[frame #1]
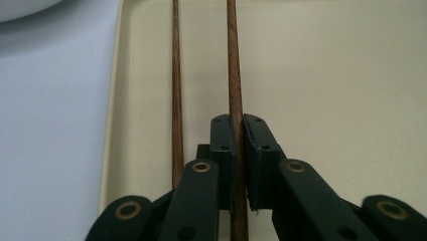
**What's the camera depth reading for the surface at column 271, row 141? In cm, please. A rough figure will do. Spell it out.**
eight centimetres

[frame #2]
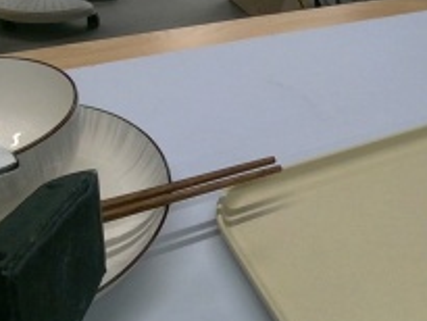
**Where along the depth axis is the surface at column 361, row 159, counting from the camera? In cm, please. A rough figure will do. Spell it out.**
thirty-three centimetres

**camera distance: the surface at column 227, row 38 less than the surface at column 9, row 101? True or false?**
false

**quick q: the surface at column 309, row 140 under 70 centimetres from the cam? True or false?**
true

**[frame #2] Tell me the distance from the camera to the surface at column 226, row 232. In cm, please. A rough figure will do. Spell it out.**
twenty-six centimetres

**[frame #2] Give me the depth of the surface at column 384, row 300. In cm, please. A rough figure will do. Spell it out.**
twenty-four centimetres

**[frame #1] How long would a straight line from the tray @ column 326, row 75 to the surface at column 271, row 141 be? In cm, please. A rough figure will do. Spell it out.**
eleven centimetres

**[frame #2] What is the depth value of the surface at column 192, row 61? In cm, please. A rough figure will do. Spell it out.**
forty-five centimetres

